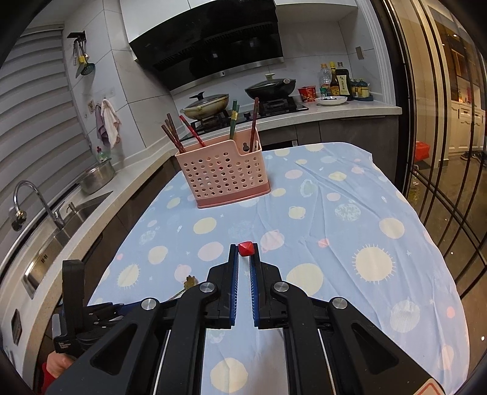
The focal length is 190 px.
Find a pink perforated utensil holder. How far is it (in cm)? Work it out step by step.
Position in the image: (222, 173)
Edge pixels: (186, 180), (263, 159)
Size in pixels = √((263 - 186)² + (180 - 159)²) = 80 px
Real size ≈ 17.9 cm
Depth = focal length · real size / size in pixels = 190 · 17.9 / 80 = 42.5 cm
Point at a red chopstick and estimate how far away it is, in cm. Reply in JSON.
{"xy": [190, 128], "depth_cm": 41.0}
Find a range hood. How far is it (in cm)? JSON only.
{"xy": [183, 60], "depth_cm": 96.7}
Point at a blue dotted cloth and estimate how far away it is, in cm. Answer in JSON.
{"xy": [337, 228], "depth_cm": 29.2}
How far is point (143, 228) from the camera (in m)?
0.457
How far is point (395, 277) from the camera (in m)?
0.183
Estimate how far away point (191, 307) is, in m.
0.063
